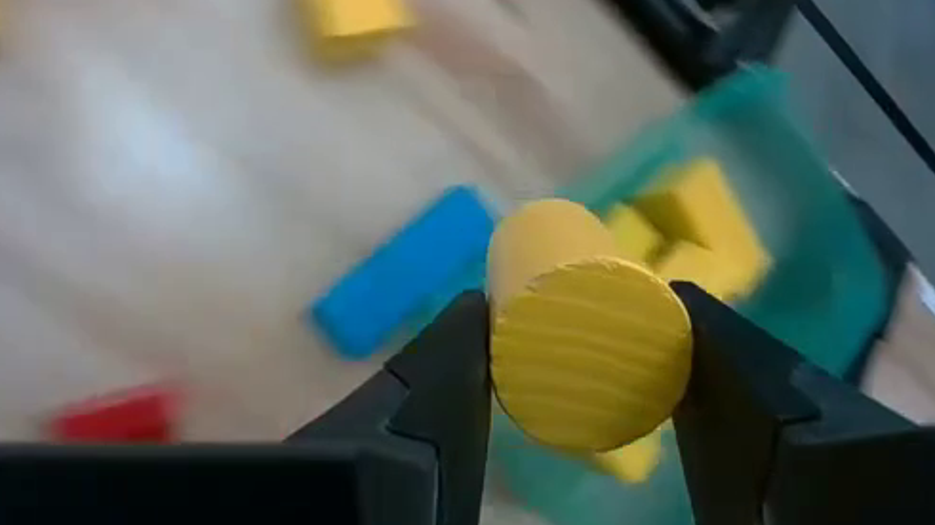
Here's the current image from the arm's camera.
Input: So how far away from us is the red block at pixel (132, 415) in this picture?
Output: 16.9 centimetres
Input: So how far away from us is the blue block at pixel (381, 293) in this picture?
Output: 22.0 centimetres
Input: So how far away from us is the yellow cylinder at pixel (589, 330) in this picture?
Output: 8.8 centimetres
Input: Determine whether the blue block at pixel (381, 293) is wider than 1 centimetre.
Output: Yes
